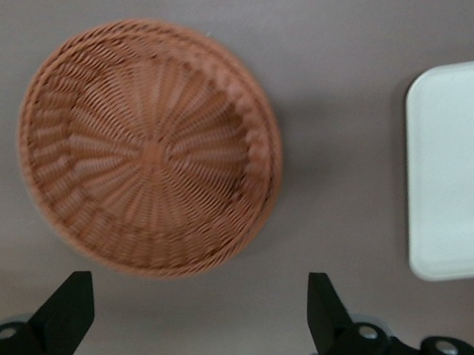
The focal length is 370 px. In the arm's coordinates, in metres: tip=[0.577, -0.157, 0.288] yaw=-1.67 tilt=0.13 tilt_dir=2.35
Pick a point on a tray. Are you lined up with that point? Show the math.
Tray: pixel (464, 174)
Where the gripper would land: (237, 144)
Gap right in the image ≈ 0.268 m
Gap up in the image ≈ -0.039 m
Image right, in the arm's axes = (cos(yaw), sin(yaw)) = (cos(-1.67), sin(-1.67)) = (-0.099, -0.995)
Image up, in the arm's axes = (-sin(yaw), cos(yaw)) = (0.995, -0.099)
Move = gap right * image right + gap up * image up = 0.268 * (-0.099, -0.995) + (-0.039) * (0.995, -0.099) = (-0.065, -0.263) m
New position = tip + move = (0.577, -0.157) + (-0.065, -0.263) = (0.512, -0.420) m
Length of the move = sqrt((-0.065)^2 + (-0.263)^2) = 0.271 m
Lined up (within 0.02 m)? 0.271 >= 0.02, so no
